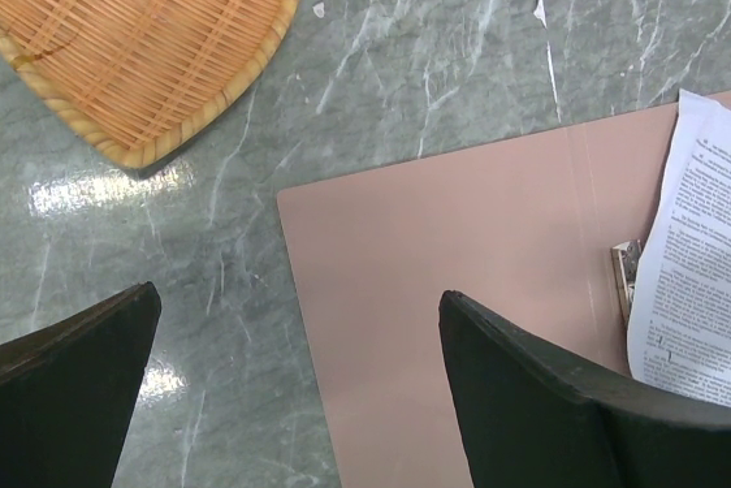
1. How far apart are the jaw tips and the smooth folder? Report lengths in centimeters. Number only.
28.5
